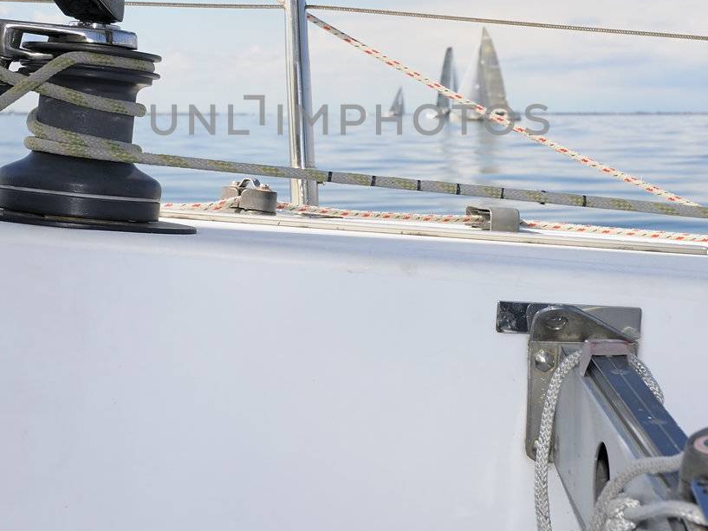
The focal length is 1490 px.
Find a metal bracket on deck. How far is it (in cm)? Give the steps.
Location: (556, 339)
Endpoints: (529, 369), (637, 307)
Size in the image = sqrt((637 - 529)^2 + (369 - 307)^2) = 125 px
Physical size ≈ 9.0 cm
Depth = focal length * physical size / size in the image = 1490 * 9.0 / 125 = 107.3 cm
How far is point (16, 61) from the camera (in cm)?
118.7
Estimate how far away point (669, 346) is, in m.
1.083
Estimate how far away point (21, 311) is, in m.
1.119
